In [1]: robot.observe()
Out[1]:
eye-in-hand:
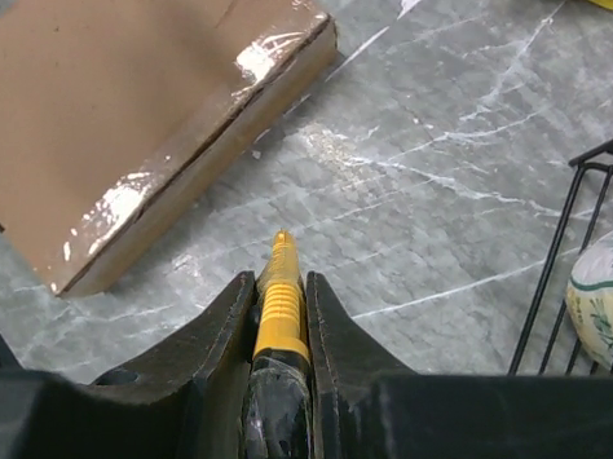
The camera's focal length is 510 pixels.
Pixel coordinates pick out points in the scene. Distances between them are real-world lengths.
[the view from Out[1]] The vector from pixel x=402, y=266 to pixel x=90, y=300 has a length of 244mm.
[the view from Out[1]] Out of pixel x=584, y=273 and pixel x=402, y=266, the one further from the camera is pixel x=402, y=266.
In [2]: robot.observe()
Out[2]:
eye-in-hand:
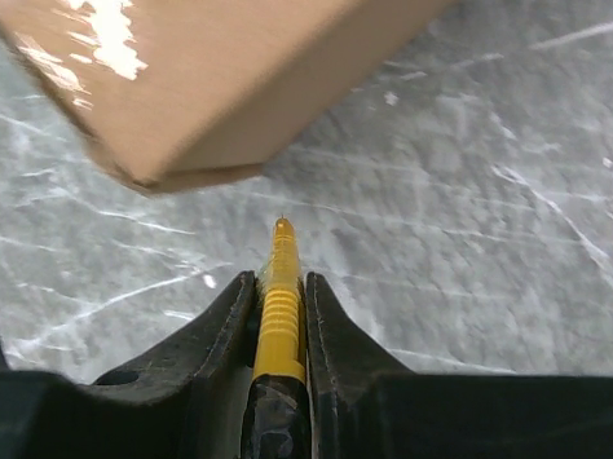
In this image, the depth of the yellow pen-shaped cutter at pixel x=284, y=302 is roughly 121mm.
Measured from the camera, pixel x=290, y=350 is 101mm away.
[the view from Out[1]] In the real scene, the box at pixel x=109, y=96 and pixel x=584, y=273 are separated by 325mm, point to point.
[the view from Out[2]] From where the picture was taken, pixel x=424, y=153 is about 276mm away.
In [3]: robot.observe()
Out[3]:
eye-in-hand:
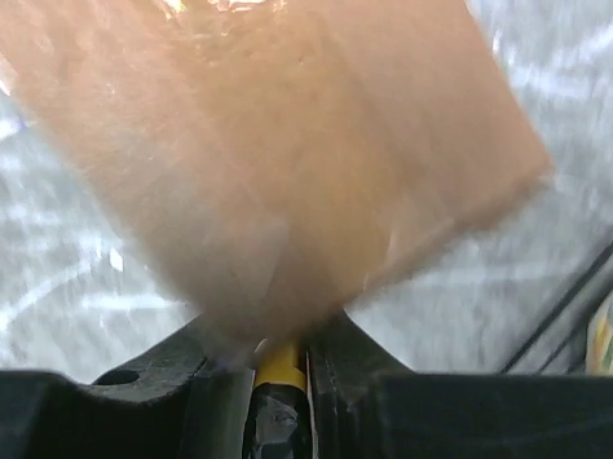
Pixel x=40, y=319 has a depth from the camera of 282mm.
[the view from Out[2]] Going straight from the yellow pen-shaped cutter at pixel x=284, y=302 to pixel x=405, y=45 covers 194mm.
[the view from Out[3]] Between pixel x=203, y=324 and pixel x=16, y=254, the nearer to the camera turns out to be pixel x=203, y=324.
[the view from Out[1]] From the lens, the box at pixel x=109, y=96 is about 339mm away.
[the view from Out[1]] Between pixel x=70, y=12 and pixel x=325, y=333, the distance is 349mm.
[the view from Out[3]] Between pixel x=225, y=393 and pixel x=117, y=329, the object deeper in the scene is pixel x=117, y=329.
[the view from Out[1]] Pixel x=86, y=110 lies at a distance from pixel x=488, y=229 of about 290mm.
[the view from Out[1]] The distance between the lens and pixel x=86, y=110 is 341mm.
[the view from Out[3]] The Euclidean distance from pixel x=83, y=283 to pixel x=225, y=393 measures 229mm.
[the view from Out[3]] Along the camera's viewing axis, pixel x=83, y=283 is 277mm out.
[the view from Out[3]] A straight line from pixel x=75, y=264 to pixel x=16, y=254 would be 32mm long.
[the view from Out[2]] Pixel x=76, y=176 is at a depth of 284mm.
